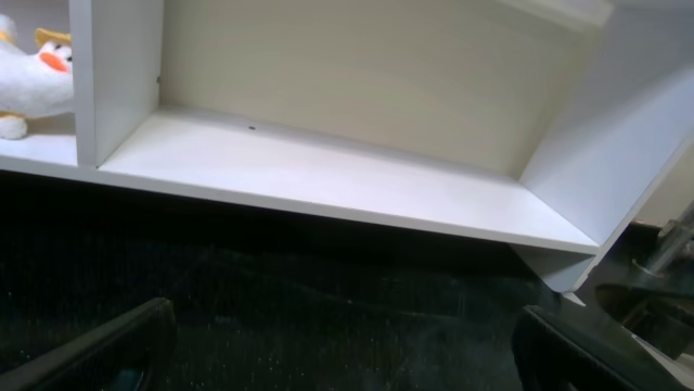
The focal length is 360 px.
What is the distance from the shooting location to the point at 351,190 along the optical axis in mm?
349

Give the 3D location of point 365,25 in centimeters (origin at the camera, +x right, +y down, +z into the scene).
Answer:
(2.4, -22.0, 44.7)

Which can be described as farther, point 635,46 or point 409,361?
point 635,46

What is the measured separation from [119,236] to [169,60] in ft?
0.751

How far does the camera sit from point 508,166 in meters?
0.593

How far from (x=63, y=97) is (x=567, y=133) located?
1.921 ft

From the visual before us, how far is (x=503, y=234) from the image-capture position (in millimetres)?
369

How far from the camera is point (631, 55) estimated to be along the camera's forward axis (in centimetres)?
42.3

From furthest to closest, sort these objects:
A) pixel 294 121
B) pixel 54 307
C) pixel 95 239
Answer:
1. pixel 294 121
2. pixel 95 239
3. pixel 54 307

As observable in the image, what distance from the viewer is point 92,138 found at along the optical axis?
25.1cm

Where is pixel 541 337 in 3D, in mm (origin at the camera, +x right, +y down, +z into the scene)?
(47, 33, 85)

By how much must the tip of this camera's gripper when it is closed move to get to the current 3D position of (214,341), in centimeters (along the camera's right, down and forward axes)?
(-10.0, 7.7, 16.5)

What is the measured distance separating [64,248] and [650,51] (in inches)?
24.87

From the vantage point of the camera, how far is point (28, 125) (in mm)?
290

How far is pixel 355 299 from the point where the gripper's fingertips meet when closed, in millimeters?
253

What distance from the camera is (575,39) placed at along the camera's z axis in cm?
49.5

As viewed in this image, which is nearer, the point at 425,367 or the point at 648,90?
the point at 425,367

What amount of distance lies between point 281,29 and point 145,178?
10.35 inches

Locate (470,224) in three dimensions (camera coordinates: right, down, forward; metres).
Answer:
(0.124, 0.025, 0.358)

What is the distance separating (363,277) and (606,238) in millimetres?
299

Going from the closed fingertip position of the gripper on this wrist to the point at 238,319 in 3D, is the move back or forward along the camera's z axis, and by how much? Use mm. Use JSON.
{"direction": "forward", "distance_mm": 188}

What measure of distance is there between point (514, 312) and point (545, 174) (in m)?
0.241

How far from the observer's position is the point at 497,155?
579mm

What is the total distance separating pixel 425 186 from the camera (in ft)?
1.382

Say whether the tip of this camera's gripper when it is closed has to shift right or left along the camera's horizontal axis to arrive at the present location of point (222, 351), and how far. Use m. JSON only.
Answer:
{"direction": "left", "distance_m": 0.092}

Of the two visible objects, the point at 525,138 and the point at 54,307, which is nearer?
the point at 54,307

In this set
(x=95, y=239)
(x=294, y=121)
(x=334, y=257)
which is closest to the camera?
(x=95, y=239)
